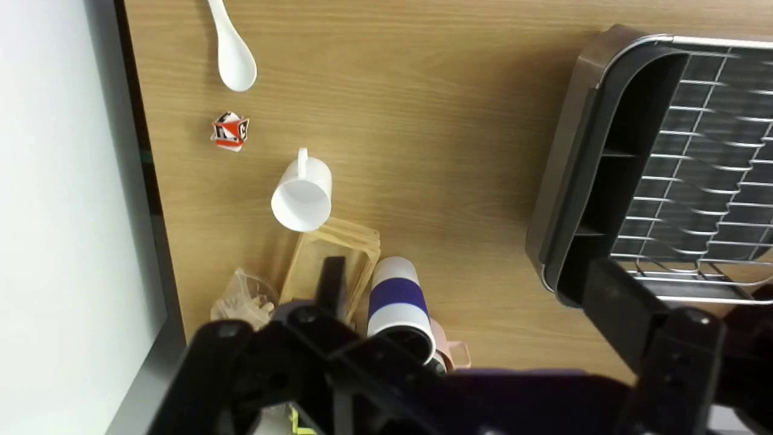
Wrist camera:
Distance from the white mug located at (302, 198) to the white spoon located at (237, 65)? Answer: I'd say 17.4 cm.
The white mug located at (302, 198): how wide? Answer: About 6.9 cm.
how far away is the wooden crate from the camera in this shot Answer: It's 60.1 cm away.
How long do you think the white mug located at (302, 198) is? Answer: My estimate is 10.0 cm.
